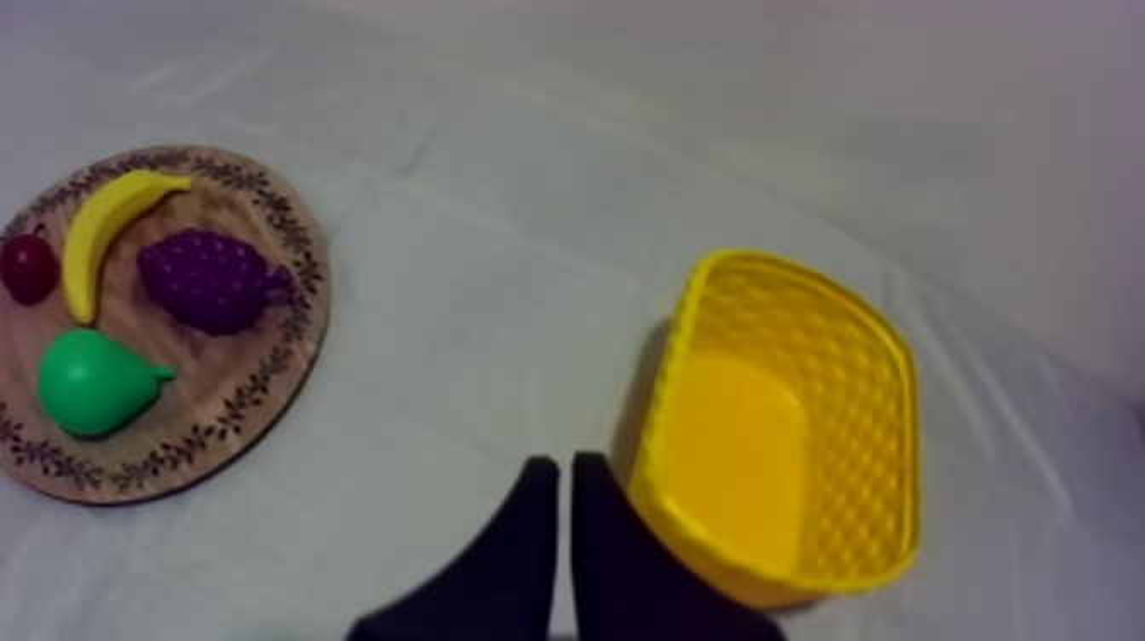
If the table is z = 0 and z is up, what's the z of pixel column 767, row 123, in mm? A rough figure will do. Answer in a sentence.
It's 64 mm up.
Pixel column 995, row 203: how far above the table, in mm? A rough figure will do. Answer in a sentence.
It's 114 mm up.
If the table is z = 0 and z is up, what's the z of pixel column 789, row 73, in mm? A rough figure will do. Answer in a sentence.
It's 118 mm up.
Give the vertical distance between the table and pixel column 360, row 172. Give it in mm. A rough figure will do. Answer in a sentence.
Its height is 0 mm.
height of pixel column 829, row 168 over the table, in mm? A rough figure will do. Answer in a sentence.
Its height is 54 mm.
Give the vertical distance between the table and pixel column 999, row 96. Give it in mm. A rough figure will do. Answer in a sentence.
Its height is 206 mm.
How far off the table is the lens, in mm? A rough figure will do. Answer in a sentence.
It's 386 mm up.
